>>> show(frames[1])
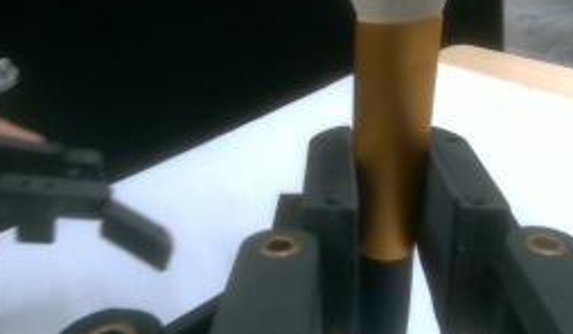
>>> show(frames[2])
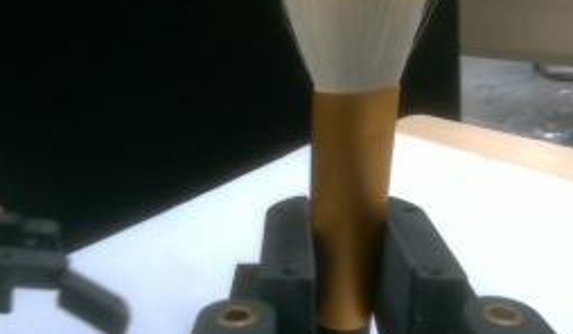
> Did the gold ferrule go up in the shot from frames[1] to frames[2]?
no
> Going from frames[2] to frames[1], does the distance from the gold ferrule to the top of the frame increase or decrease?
decrease
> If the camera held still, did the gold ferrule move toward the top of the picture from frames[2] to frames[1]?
yes
